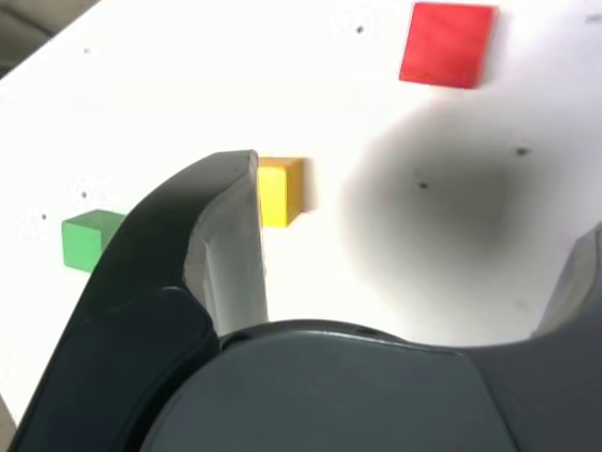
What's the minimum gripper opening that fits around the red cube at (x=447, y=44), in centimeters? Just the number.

3.8

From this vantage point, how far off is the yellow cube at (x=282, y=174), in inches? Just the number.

10.4

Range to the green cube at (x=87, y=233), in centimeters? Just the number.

33.0

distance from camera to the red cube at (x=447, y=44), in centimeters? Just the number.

21.2

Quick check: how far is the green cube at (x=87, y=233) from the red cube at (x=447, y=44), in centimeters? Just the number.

27.9

